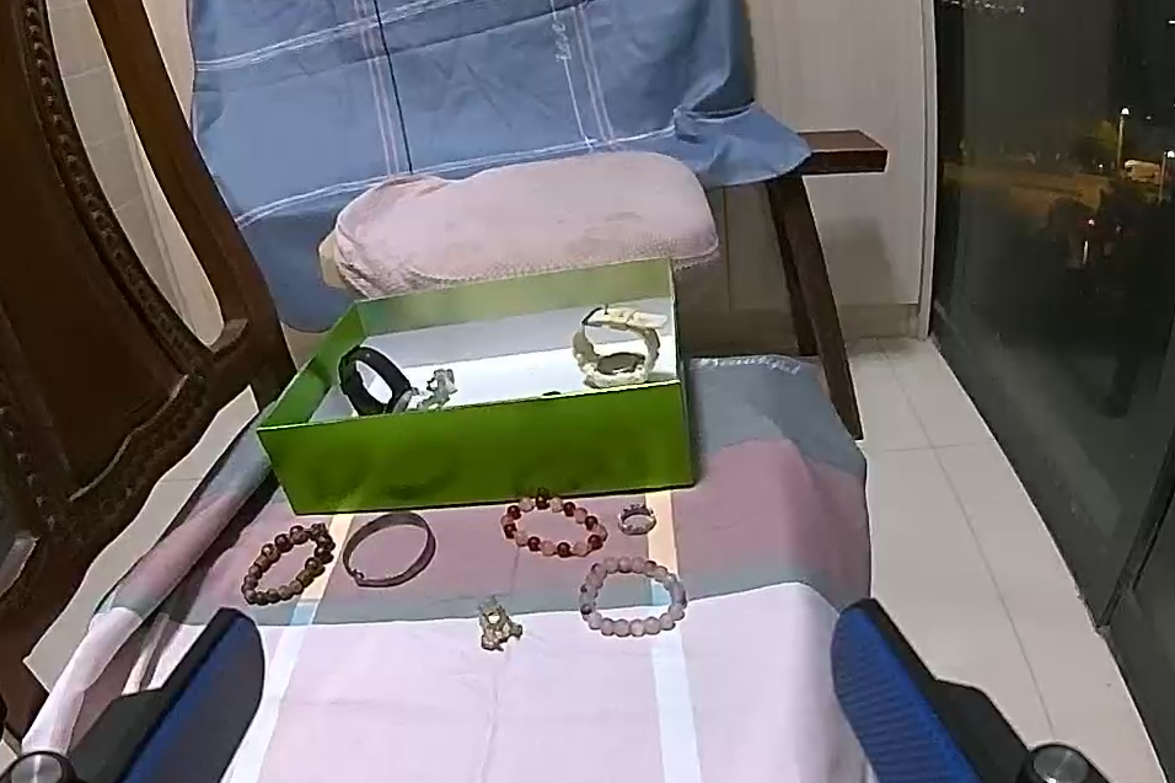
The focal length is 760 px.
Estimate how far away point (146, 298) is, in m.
0.471
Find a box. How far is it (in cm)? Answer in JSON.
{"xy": [499, 443], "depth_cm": 45.4}
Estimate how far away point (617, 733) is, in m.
0.317
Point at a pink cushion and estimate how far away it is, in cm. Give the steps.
Position in the image: (417, 231)
Edge pixels: (330, 240), (707, 203)
Span in the image = √((707 − 330)² + (240 − 203)²) = 379 px
Physical span ≈ 38.9 cm
Depth = focal length × physical span / span in the image = 760 × 38.9 / 379 = 78.0 cm
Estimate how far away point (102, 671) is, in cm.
35.4
